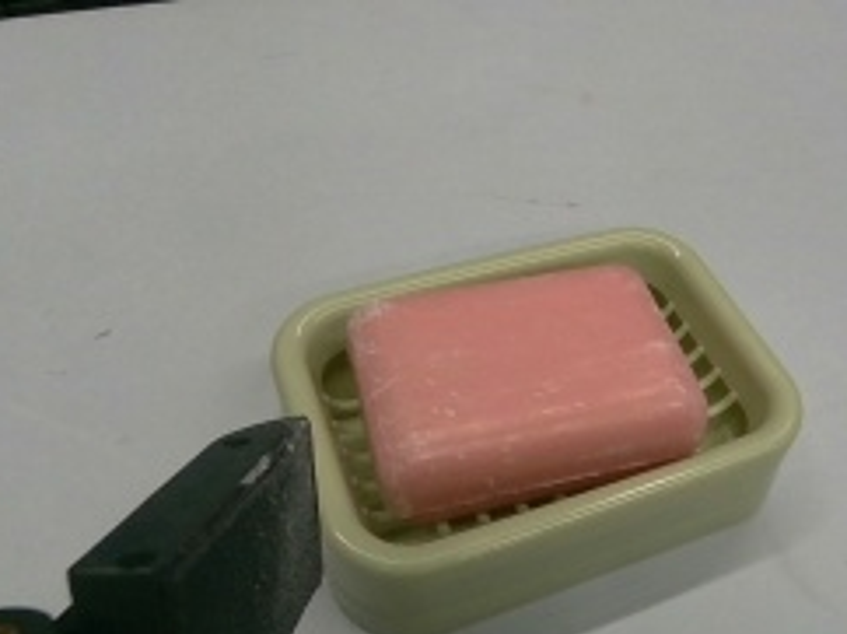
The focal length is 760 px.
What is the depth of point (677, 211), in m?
0.280
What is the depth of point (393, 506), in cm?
16.2
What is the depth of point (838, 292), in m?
0.262
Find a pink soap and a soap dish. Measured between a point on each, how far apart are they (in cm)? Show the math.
Pink soap: at (530, 394), depth ≈ 16.8 cm
Soap dish: at (421, 579), depth ≈ 16.0 cm
Offset in the image plane ≈ 4.5 cm
Depth offset = 16.8 − 16.0 = 0.8 cm
Straight-line distance = √(offset in the image plane² + depth offset²) = √(4.5² + 0.8²) = 4.6 cm
